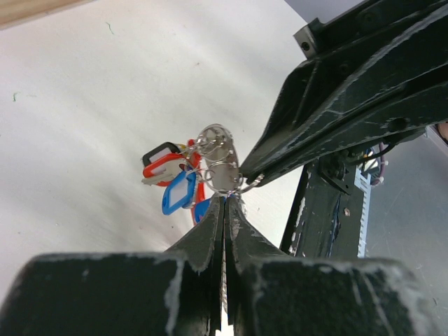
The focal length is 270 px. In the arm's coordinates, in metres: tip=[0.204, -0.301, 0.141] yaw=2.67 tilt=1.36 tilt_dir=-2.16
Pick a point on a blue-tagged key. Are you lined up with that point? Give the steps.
Blue-tagged key: pixel (179, 192)
Going straight down, the gripper lands at: (159, 243)
Error right in the picture ≈ -0.014 m (measured parallel to the ground, though from here the point appears right of the landing spot)
Error up in the picture ≈ 0.014 m
Picture right, in the arm's axes = (cos(yaw), sin(yaw)) = (cos(2.67), sin(2.67)) = (-0.891, 0.454)
Picture up, in the arm's axes = (-sin(yaw), cos(yaw)) = (-0.454, -0.891)
Move = error right × picture right + error up × picture up = -0.014 × (-0.891, 0.454) + 0.014 × (-0.454, -0.891) = (0.006, -0.019) m
New position = tip + move = (0.204, -0.301) + (0.006, -0.019) = (0.210, -0.320) m
Distance to move = √(0.006² + (-0.019)²) = 0.01992 m
Lined up (within 0.02 m)? 0.01992 < 0.02, so yes
